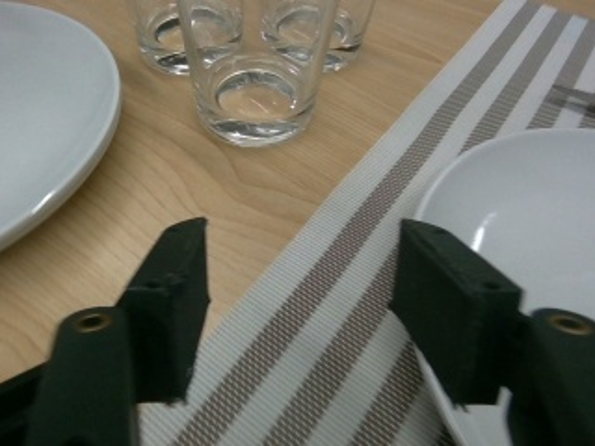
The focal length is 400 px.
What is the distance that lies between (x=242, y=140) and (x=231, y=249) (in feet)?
0.21

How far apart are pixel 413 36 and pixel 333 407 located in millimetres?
249

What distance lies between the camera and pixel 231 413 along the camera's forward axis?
13.2cm

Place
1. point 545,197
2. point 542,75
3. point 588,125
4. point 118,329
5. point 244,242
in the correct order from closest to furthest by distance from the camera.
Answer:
point 118,329, point 244,242, point 545,197, point 588,125, point 542,75

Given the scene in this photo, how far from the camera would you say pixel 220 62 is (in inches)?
6.64

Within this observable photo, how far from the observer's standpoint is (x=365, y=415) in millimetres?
136

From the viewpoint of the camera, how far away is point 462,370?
75 mm

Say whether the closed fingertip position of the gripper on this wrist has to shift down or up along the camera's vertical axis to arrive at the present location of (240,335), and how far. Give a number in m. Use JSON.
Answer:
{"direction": "down", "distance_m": 0.033}

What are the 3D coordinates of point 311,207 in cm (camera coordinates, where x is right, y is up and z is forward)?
(0.6, 0.7, 18.6)

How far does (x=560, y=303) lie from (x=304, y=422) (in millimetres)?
111

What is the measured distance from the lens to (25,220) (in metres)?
0.14

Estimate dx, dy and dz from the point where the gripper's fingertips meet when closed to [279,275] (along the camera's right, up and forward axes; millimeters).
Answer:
(-7, -13, 51)

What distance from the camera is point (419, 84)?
249 millimetres

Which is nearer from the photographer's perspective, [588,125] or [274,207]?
[274,207]

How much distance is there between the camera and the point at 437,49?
27.5 cm

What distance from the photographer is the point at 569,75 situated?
0.27 metres

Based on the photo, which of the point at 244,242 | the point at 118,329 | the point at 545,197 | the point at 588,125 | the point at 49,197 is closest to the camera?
the point at 118,329

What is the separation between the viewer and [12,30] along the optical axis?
22.1 cm

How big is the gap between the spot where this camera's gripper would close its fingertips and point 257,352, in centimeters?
5.2

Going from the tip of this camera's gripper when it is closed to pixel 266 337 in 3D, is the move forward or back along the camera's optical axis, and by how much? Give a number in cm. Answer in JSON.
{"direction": "forward", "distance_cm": 3.5}

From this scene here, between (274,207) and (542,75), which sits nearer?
(274,207)

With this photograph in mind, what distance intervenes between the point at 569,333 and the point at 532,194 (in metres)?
0.15

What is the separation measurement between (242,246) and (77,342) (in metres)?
0.11

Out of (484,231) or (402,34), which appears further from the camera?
(402,34)

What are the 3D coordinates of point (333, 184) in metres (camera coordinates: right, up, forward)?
(0.017, 0.018, 0.196)

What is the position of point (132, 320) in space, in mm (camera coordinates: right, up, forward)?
(-29, -17, 68)

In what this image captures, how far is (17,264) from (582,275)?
0.23 metres
